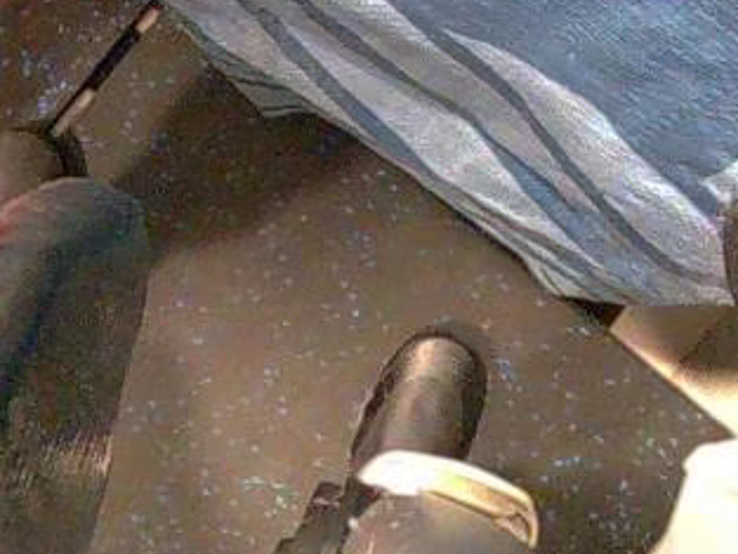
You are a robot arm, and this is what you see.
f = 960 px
**Tell me the distance from the viewpoint to the dark speckled floor at (234, 302). In centimetres, please.**
65.7 cm.

**Estimate depth: the surface at (578, 451). In centimetres, please.**
Close to 65.1 cm.

**Checking: how far is the surface at (220, 548) from my camera right now in centimetres?**
66.9 cm from the camera.

**Depth reading at the surface at (640, 133) in centimetres?**
Approximately 24.9 cm.

**nearer the camera? the surface at (623, 460) or the surface at (463, 545)**
The surface at (463, 545) is closer.

**How far from the surface at (295, 222) is the surface at (220, 548) in centimetres?**
My estimate is 23.3 cm.

